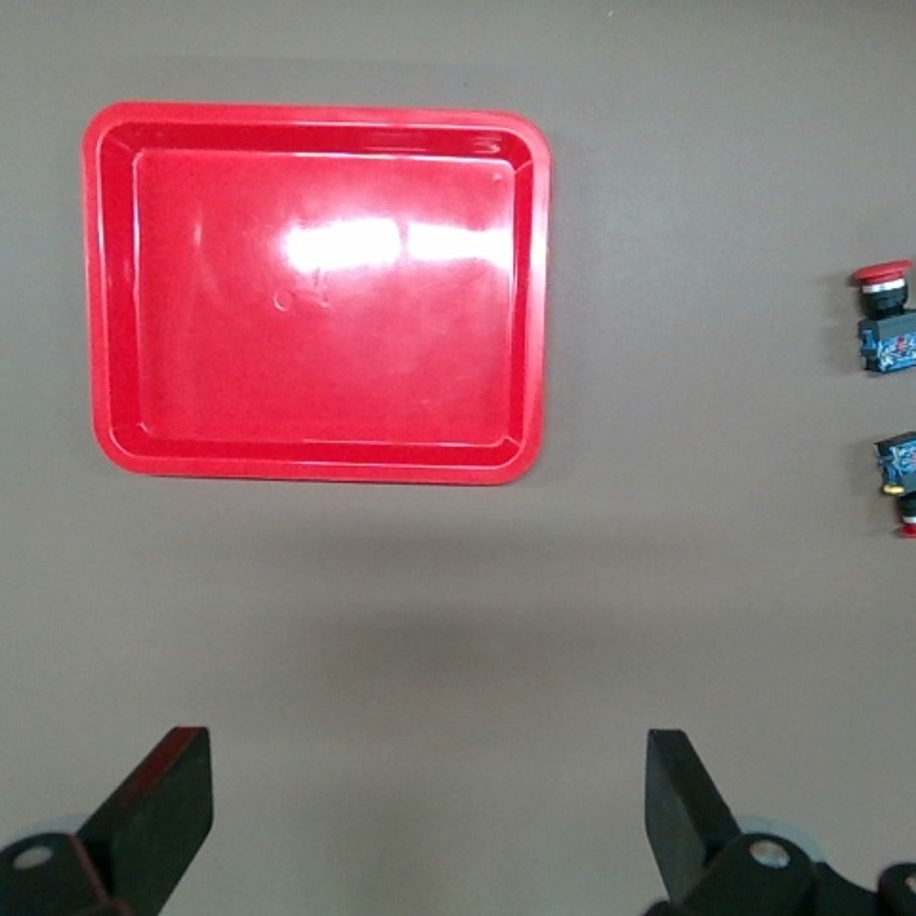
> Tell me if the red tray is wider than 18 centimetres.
yes
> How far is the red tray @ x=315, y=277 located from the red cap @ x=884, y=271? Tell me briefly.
Best guess: 41.9 centimetres.
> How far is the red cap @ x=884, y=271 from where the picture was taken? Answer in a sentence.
The depth is 53.4 centimetres.
